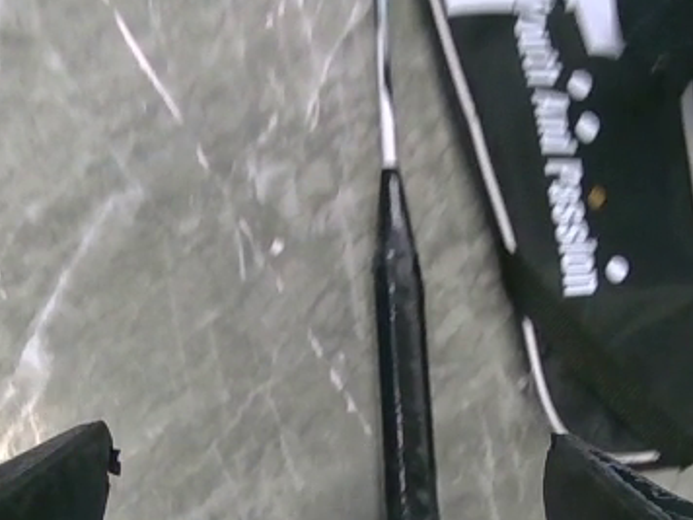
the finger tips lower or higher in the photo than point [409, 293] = lower
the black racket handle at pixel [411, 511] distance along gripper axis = 8.3 cm
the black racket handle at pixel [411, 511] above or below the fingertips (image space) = below
